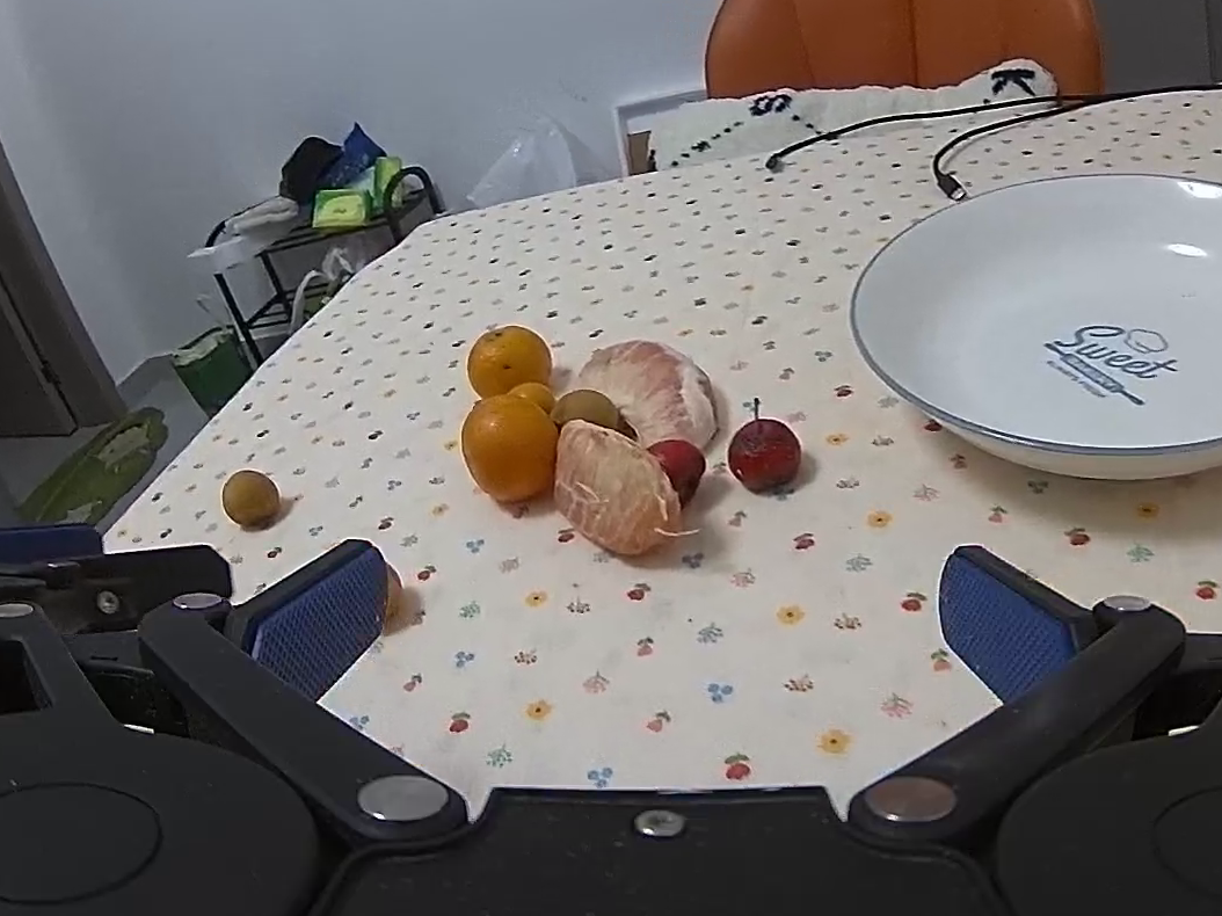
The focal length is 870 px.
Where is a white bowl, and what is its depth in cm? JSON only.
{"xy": [1088, 322], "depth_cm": 32.8}
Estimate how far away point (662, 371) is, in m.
0.361
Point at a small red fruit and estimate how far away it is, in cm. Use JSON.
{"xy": [765, 453], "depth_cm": 30.0}
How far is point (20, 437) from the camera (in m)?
2.657
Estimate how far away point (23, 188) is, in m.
2.173
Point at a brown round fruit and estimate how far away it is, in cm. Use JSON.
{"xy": [508, 358], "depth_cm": 39.4}
